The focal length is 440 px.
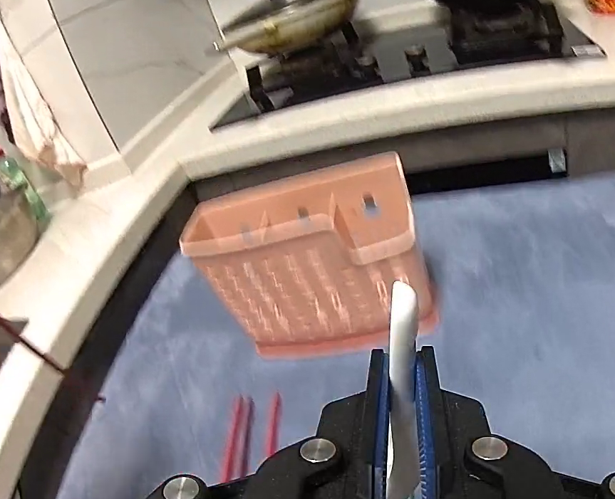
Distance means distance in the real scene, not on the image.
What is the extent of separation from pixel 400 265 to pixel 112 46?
82.2 cm

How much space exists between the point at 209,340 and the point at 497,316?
310 millimetres

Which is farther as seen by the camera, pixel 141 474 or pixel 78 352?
pixel 78 352

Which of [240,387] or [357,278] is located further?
[240,387]

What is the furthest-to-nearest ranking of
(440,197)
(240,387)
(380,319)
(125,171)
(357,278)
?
(125,171) > (440,197) > (240,387) > (380,319) > (357,278)

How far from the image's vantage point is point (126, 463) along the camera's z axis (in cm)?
39.8

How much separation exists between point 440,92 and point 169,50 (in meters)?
0.714

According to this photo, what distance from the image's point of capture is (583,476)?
0.749 feet

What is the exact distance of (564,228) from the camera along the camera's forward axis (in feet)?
1.315

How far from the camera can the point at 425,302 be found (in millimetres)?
367

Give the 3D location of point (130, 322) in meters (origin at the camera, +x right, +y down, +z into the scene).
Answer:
(-0.285, 0.112, 0.654)

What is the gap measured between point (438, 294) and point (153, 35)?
36.18 inches

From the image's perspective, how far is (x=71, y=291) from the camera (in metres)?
0.587

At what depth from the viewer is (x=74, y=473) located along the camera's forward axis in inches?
16.28

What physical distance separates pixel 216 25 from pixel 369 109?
786 mm

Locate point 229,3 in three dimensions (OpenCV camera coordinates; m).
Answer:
(-0.260, -0.707, 1.139)

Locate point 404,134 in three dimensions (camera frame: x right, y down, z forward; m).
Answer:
(0.148, -0.183, 0.667)

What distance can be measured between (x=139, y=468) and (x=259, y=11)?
0.835 meters

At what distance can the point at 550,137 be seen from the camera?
1.973ft

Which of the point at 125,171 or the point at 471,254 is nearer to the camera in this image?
the point at 471,254

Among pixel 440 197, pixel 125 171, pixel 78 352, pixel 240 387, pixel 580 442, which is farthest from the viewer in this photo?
pixel 125 171

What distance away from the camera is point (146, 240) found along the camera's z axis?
0.708 m

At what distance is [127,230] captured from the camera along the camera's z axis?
0.668 meters
